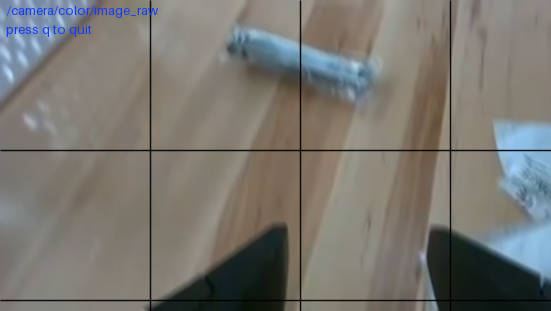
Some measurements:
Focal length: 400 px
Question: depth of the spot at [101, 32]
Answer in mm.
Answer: 263

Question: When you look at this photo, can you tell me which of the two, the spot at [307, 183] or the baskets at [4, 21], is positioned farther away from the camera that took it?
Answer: baskets at [4, 21]

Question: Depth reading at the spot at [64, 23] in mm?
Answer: 254

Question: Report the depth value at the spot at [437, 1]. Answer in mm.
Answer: 243

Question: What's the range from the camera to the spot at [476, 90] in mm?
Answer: 198

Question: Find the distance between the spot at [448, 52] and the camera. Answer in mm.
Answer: 216

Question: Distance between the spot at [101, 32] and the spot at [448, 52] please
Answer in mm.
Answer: 209

